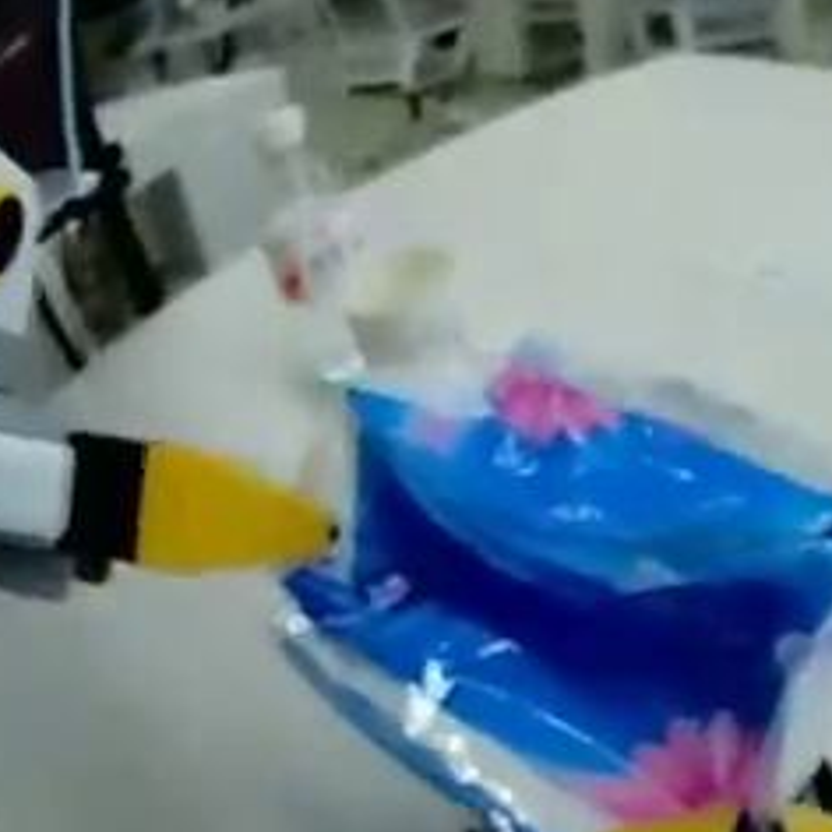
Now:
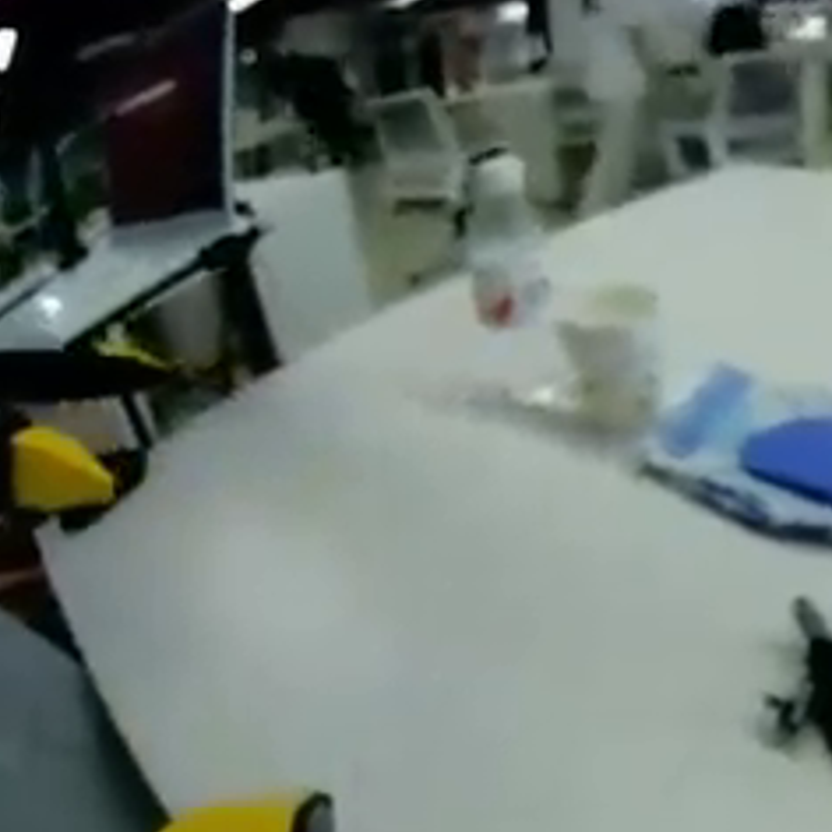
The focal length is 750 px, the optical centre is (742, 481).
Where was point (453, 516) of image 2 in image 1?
hidden
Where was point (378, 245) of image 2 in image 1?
[328, 133]
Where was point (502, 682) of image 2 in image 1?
[240, 750]
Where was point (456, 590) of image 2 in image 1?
[219, 629]
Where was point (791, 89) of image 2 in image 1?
out of view
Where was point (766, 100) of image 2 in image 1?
out of view
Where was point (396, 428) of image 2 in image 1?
[215, 408]
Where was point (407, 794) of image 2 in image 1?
out of view
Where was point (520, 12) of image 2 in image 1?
out of view
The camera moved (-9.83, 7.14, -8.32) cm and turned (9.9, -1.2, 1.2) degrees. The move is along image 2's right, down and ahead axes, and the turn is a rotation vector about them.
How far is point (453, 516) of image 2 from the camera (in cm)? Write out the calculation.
In image 1: hidden, so can't triangulate
Depth by eye ≈ 42.1 cm
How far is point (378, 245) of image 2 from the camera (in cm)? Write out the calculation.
In image 1: (328, 133)
Lens distortion: too large to triangulate
Depth by eye ≈ 310.3 cm
